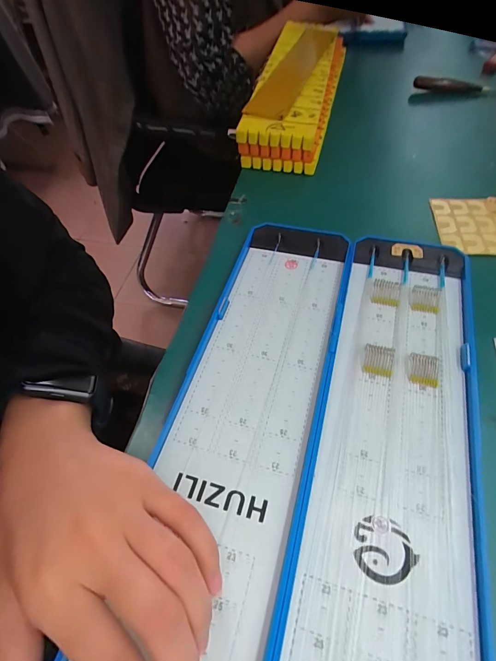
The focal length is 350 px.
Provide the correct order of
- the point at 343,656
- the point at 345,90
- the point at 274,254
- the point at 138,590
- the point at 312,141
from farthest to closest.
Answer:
1. the point at 345,90
2. the point at 312,141
3. the point at 274,254
4. the point at 343,656
5. the point at 138,590

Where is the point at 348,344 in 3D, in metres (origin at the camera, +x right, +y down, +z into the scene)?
(0.070, 0.009, 0.243)

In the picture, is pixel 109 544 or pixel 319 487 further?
pixel 319 487

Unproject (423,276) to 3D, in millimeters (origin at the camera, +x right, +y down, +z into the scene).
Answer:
(136, -42, 270)

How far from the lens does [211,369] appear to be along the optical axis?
23.7cm

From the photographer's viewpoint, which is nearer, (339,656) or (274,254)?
(339,656)

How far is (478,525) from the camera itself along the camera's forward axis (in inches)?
6.98

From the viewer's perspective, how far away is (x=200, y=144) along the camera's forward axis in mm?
778

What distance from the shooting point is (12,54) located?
1496 mm

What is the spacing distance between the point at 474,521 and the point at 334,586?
79 millimetres

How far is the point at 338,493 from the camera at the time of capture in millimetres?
189

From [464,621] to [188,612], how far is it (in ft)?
0.405

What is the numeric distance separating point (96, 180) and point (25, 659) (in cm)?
92.5

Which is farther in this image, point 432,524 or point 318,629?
point 432,524

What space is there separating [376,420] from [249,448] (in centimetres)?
7.9

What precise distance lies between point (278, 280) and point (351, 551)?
0.185m

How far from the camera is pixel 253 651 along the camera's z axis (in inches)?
6.06

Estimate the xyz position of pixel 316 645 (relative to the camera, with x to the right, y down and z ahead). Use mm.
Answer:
(30, 139, 154)

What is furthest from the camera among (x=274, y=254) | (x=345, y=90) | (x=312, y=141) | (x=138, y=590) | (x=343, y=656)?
(x=345, y=90)

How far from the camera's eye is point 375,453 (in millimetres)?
200

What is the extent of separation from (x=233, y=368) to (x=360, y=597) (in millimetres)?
138

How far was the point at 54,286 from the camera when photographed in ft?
0.924

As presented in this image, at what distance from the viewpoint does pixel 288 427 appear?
0.210 metres
